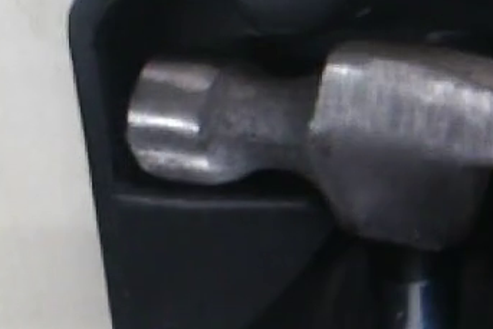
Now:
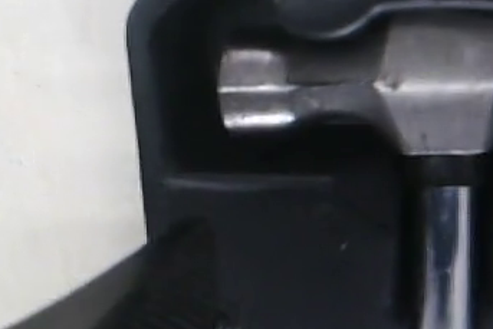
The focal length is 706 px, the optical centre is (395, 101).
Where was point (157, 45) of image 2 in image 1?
[102, 44]
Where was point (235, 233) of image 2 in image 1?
[197, 256]
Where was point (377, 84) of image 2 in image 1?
moved
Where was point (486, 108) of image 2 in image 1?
moved
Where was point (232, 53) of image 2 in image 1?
moved
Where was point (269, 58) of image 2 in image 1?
moved
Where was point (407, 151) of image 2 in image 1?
moved
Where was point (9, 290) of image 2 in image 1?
out of view
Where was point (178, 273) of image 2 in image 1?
on the gripper
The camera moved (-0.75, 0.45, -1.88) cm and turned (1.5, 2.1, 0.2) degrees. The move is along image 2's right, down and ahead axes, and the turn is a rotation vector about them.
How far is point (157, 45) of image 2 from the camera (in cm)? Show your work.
In image 1: (102, 44)
Lens distortion: small
Without the rotation = (102, 44) rotated by (-1.5, -2.1, -0.2) degrees = (72, 63)
Shift in x = 72 − 157 = -85 px
Pixels from centre = 72 − 395 = -323 px
Depth = (focal length × move right − pixels from centre × move ahead) ÷ shift = (706 × (-0.75) − (-323) × (-1.88)) ÷ (-85) = (-529.5 − 607.24) ÷ (-85) = -1136.74 ÷ (-85) = 13.4 cm
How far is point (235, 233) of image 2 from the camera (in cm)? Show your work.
In image 1: (197, 256)
Lens distortion: small
Without the rotation = (197, 256) rotated by (-1.5, -2.1, -0.2) degrees = (168, 278)
Shift in x = 168 − 235 = -67 px
Pixels from centre = 168 − 395 = -227 px
Depth = (focal length × move right − pixels from centre × move ahead) ÷ shift = (706 × (-0.75) − (-227) × (-1.88)) ÷ (-67) = (-529.5 − 426.76) ÷ (-67) = -956.26 ÷ (-67) = 14.3 cm
